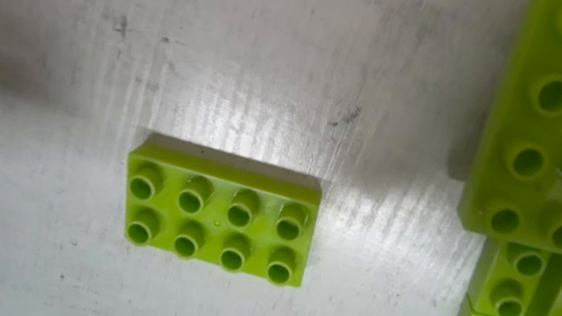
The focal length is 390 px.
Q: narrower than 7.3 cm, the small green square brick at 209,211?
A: yes
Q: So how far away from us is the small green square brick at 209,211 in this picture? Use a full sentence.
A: From where the picture was taken, the small green square brick at 209,211 is about 13.1 cm away.
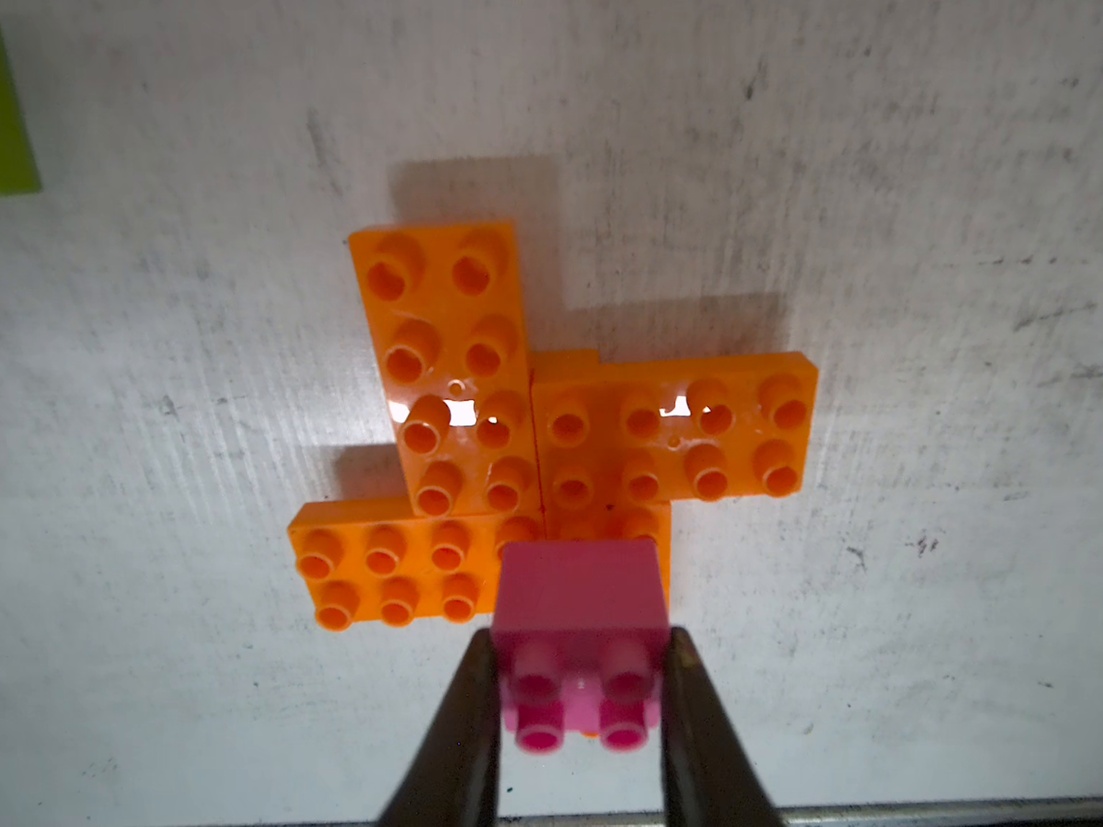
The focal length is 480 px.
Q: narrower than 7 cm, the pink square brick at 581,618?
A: yes
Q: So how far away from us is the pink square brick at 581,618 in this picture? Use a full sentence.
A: From where the picture was taken, the pink square brick at 581,618 is about 9.3 cm away.
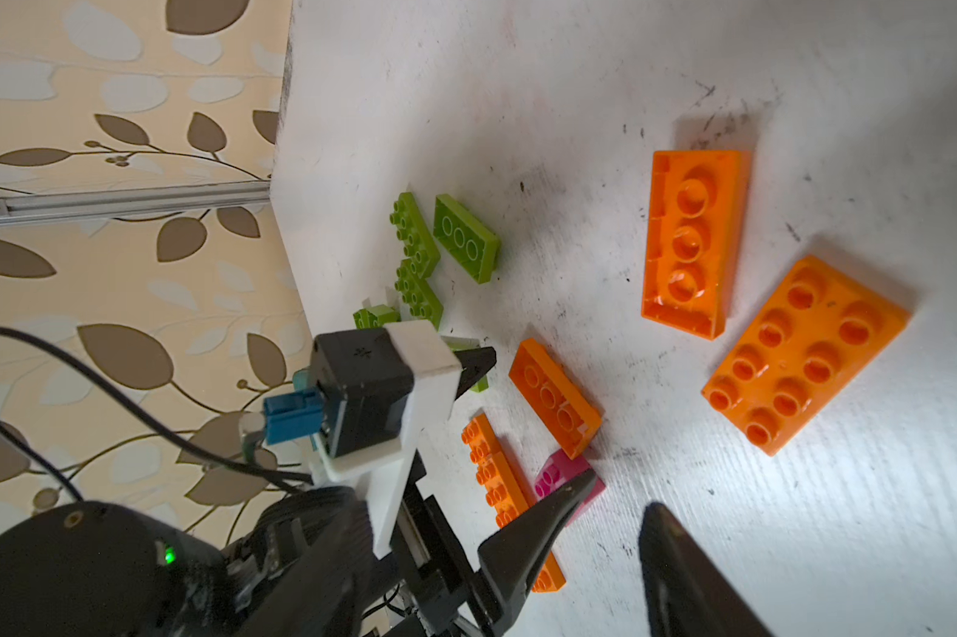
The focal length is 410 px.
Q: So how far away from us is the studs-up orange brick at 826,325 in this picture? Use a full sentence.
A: From where the picture was taken, the studs-up orange brick at 826,325 is about 12.7 cm away.
